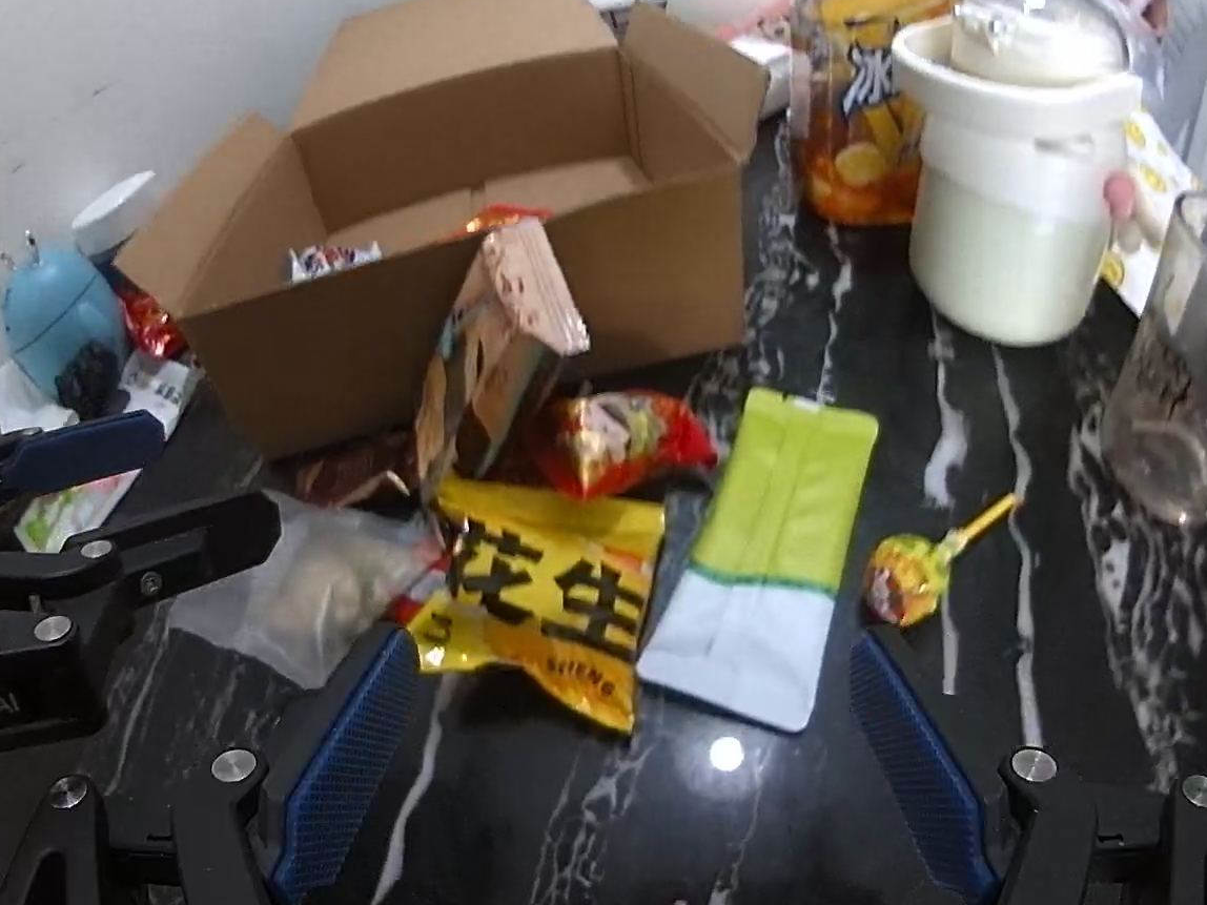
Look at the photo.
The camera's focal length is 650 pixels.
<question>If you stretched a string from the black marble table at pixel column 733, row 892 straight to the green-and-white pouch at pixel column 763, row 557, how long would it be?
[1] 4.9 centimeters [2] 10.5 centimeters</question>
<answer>[2] 10.5 centimeters</answer>
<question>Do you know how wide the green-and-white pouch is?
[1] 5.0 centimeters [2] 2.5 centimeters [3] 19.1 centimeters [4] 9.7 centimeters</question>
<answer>[1] 5.0 centimeters</answer>
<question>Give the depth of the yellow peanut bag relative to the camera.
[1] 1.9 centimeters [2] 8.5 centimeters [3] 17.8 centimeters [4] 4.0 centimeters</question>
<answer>[3] 17.8 centimeters</answer>
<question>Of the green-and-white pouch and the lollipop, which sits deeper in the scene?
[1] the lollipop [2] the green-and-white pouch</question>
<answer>[2] the green-and-white pouch</answer>
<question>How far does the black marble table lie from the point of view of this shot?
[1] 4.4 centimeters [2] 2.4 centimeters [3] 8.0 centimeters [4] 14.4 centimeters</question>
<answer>[4] 14.4 centimeters</answer>
